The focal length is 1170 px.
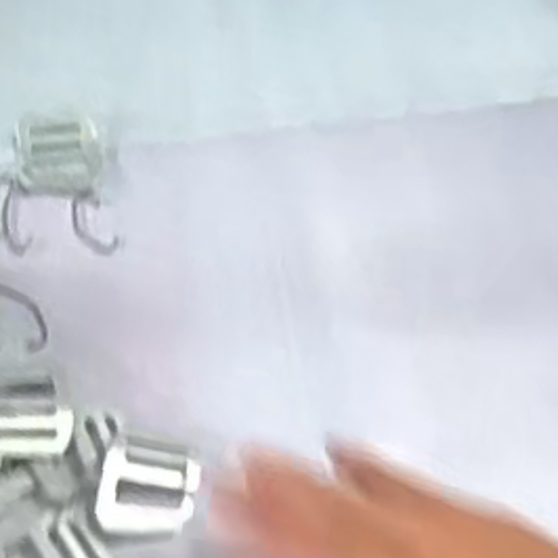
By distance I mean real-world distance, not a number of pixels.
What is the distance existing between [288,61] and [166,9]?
0.074m

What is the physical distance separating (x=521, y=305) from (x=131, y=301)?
17.7 centimetres

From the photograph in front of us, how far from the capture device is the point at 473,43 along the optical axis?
64.0cm

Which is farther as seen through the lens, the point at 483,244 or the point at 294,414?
the point at 483,244

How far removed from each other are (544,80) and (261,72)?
0.147 m

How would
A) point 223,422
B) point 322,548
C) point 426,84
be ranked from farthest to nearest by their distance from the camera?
point 426,84
point 223,422
point 322,548

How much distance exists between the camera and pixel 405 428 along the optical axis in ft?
1.659

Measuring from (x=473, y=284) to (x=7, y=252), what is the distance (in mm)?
215

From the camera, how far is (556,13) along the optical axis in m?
0.649

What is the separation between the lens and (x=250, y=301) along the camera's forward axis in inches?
20.63

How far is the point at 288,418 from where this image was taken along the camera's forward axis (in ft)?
1.646

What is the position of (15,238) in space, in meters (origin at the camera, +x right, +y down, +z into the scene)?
(-0.122, -0.019, 0.542)

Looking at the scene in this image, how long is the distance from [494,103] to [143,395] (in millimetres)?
248

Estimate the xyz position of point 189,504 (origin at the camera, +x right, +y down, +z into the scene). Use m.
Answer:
(-0.036, 0.091, 0.464)

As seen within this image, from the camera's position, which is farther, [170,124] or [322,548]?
[170,124]

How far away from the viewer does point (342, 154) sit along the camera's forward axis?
0.584 meters

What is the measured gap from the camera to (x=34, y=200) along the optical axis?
0.555m

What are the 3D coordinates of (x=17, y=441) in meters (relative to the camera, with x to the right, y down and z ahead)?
(-0.105, 0.065, 0.464)

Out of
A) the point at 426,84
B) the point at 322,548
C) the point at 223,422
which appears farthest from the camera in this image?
the point at 426,84

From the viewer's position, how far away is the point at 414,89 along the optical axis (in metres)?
0.619

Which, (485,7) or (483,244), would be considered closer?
(483,244)

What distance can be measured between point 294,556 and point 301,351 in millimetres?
135

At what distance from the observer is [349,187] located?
0.570 metres
